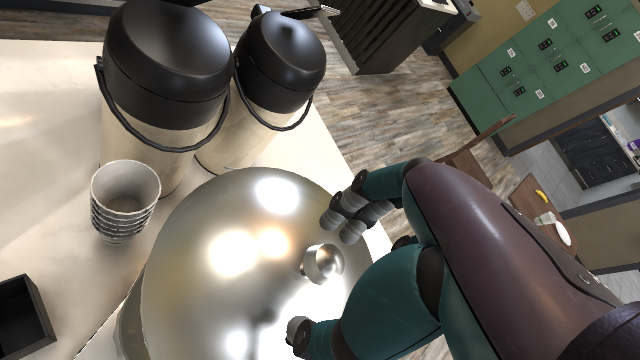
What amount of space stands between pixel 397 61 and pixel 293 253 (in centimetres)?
353.0

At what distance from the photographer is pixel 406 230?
2544 millimetres

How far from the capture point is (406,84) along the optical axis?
3700 mm

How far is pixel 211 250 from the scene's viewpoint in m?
0.188

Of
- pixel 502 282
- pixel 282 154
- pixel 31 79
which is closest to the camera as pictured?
pixel 502 282

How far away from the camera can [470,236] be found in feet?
0.284

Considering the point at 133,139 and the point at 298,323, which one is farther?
the point at 133,139

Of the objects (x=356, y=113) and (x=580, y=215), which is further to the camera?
(x=580, y=215)

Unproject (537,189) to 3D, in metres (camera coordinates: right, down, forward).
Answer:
(1.841, 0.080, 2.561)

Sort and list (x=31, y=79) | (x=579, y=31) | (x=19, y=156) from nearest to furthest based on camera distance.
(x=19, y=156)
(x=31, y=79)
(x=579, y=31)

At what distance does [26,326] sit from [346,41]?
309.9cm

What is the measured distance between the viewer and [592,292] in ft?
0.229

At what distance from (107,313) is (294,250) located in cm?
55.4

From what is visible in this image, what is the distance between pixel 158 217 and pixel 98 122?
0.261 m

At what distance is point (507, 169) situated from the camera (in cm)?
435.6

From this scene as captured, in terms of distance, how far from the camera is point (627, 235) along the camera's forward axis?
3772 millimetres

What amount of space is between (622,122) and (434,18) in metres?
5.696

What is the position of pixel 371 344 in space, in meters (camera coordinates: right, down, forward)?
(0.017, 0.055, 0.101)

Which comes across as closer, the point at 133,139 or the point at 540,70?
the point at 133,139

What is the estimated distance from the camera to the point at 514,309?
6.7 centimetres

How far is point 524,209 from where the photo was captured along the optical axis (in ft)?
7.326

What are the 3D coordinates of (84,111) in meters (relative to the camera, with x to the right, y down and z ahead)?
(-0.535, -0.156, 0.688)

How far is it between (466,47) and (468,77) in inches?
27.74
